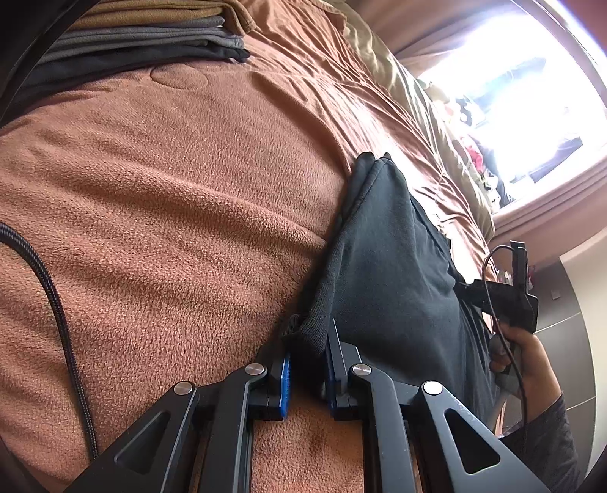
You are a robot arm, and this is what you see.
**Question:** Is the point at (143,217) set back farther from the camera than the point at (469,276)?
**Answer:** no

**Question:** For the point at (375,116) and the point at (159,283), whose distance to the camera is larger?
**Answer:** point at (375,116)

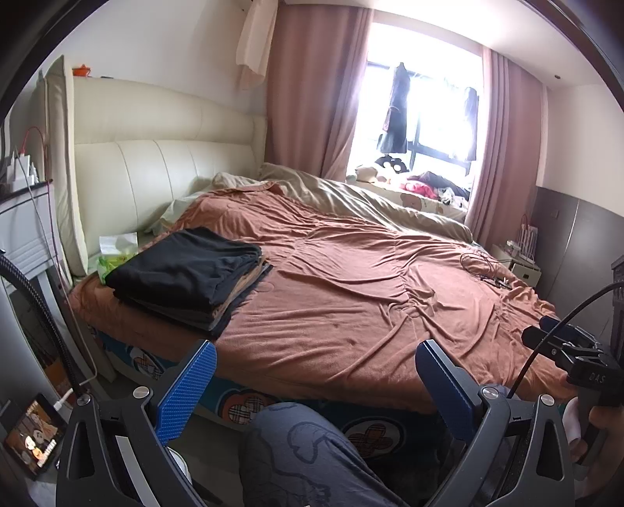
**Question:** Is the brown blanket at (351,296) set back farther from the camera than the knee at (296,449)?
**Answer:** yes

**Question:** For the point at (192,87) and the point at (150,301), whose distance to the camera is larger?
**Answer:** point at (192,87)

